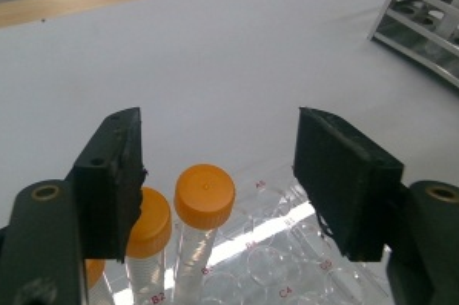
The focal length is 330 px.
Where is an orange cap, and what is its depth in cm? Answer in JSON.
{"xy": [204, 193], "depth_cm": 11.2}
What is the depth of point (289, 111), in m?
0.316
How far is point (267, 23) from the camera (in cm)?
41.7
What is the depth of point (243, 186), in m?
0.258
